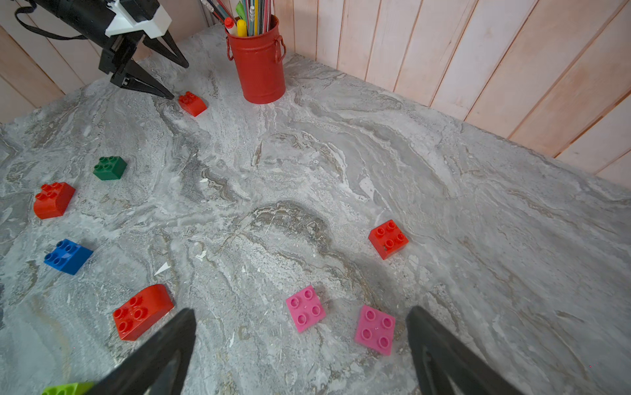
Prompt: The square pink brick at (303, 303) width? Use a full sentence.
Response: The square pink brick at (303, 303) measures 1.3 inches across.

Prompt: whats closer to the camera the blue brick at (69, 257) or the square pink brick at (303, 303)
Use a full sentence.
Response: Depth-wise, of the blue brick at (69, 257) and the square pink brick at (303, 303), the nearer is the square pink brick.

